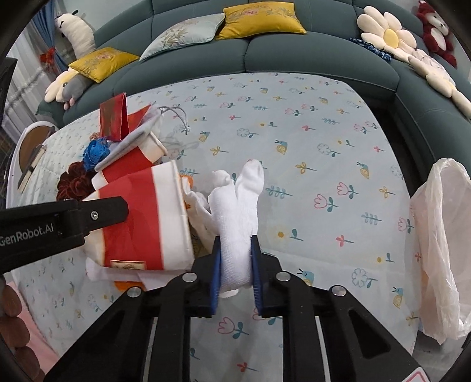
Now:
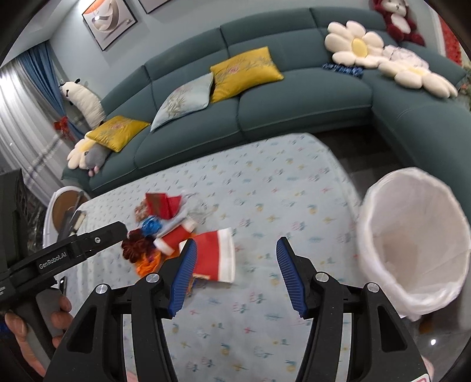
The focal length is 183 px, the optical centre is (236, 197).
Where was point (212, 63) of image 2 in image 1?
[227, 5]
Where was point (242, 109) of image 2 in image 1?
[252, 49]
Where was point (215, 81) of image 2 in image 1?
[227, 20]
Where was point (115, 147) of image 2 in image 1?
[97, 77]
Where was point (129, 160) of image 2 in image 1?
[107, 91]
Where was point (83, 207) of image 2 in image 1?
[46, 141]
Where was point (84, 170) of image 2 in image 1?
[59, 103]
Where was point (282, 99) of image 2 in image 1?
[302, 50]
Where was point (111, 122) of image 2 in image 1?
[99, 52]
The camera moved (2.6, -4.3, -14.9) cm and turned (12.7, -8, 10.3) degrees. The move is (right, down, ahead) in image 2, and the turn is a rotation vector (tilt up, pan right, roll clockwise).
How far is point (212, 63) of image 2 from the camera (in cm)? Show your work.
Match in image 1: (227, 5)
Lens distortion: too large to triangulate
Estimated depth ≈ 107.6 cm
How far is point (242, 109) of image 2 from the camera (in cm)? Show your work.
Match in image 1: (252, 49)
Lens distortion: too large to triangulate
Estimated depth ≈ 81.6 cm
